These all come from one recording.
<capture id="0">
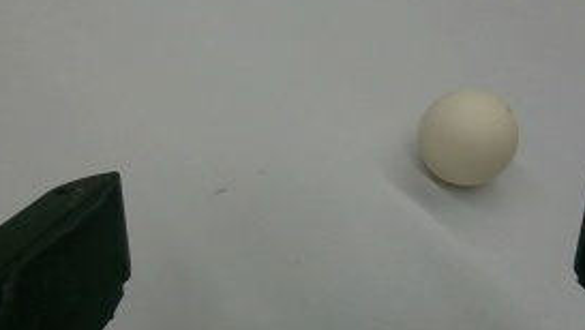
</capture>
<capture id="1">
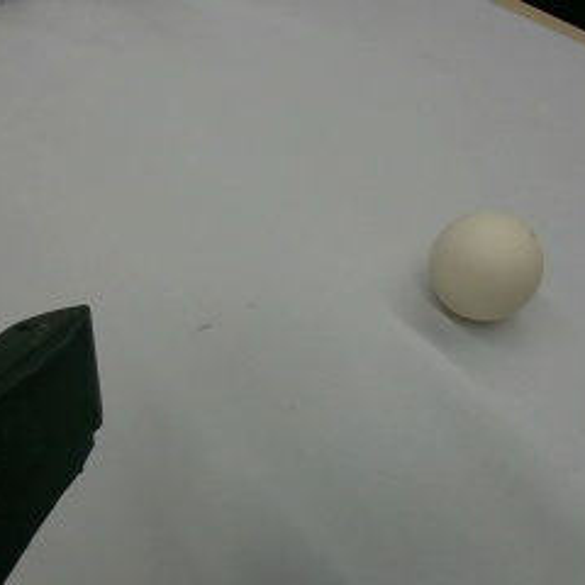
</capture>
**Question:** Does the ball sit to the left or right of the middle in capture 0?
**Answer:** right

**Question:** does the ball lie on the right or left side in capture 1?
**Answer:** right

